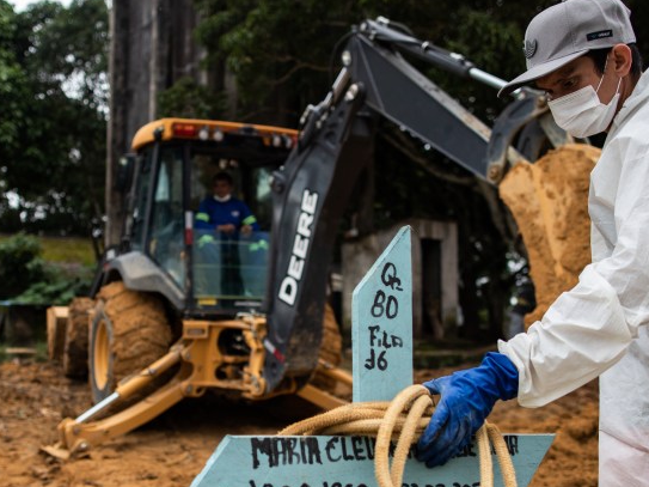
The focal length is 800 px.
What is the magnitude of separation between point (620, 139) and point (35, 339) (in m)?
14.1

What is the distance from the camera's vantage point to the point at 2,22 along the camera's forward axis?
16.8 metres

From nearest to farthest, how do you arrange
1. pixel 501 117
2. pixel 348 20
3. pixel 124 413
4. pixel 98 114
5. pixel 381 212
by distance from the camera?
pixel 501 117 → pixel 124 413 → pixel 348 20 → pixel 381 212 → pixel 98 114

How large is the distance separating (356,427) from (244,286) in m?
5.23

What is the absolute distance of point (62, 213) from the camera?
23952 millimetres

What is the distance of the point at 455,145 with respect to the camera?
14.7 ft

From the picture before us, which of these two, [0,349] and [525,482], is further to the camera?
[0,349]

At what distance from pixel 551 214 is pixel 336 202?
201 centimetres

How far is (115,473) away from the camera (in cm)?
585

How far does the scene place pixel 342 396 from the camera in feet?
25.4

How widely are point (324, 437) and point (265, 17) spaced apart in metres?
9.17

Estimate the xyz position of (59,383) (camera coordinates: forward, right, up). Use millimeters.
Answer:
(9820, -3348, -1765)

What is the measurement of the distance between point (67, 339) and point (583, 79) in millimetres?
8538

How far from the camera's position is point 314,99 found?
12796mm

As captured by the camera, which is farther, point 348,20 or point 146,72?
point 146,72

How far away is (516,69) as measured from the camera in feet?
29.3

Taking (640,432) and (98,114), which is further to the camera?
(98,114)

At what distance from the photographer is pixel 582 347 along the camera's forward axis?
66.2 inches

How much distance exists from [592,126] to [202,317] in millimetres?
4989

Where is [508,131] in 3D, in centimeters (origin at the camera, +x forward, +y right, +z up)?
(402, 89, 55)

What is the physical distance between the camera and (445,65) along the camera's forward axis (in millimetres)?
4584

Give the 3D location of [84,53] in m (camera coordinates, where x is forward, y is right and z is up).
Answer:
(18.65, -5.69, 4.50)

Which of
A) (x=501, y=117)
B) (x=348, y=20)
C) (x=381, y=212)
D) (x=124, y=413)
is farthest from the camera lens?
(x=381, y=212)
